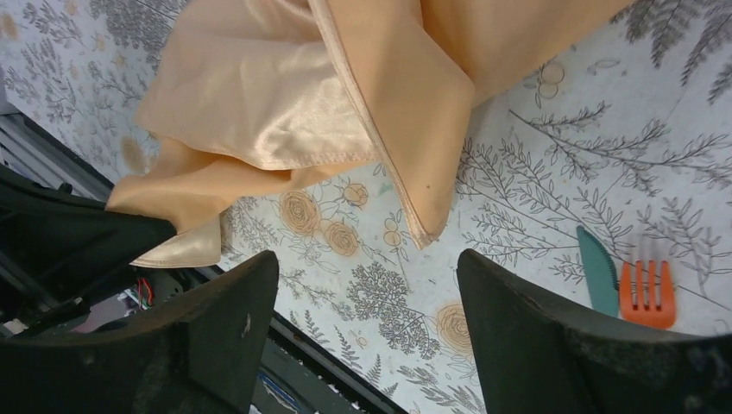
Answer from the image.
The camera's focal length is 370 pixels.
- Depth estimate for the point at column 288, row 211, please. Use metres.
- Looks like 0.294 metres.
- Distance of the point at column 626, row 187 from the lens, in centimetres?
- 17.7 centimetres from the camera.
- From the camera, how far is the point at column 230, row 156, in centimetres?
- Its depth is about 23.3 centimetres.
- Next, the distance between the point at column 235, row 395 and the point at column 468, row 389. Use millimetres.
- Estimated: 211 millimetres.
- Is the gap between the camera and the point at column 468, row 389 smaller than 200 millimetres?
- no
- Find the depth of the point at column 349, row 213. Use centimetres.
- The camera is 26.5 centimetres from the point at column 349, row 213.
